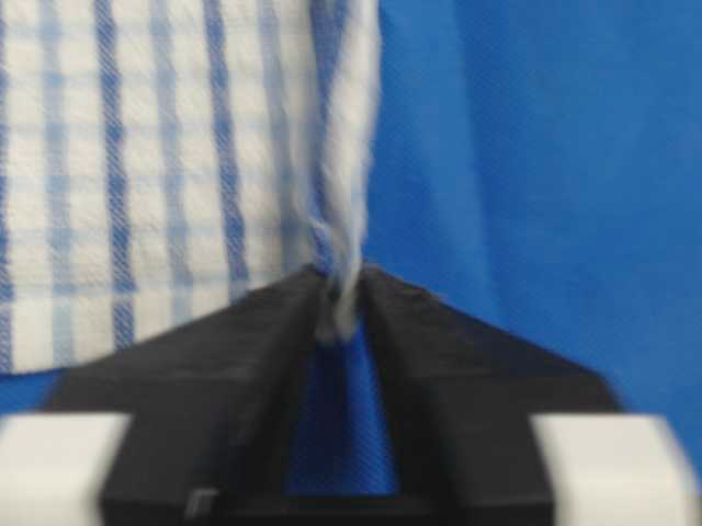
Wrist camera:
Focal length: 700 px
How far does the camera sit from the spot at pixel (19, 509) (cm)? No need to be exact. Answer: Roughly 8 centimetres.
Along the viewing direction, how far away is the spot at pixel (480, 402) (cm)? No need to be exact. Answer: I'd estimate 9 centimetres.
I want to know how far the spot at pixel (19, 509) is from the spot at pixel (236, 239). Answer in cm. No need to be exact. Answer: Roughly 10 centimetres.
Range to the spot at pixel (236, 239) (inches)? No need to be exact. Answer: Approximately 7 inches.
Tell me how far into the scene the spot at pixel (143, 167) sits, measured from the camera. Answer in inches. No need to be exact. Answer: Approximately 7 inches.
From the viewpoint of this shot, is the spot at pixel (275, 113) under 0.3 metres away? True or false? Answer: true
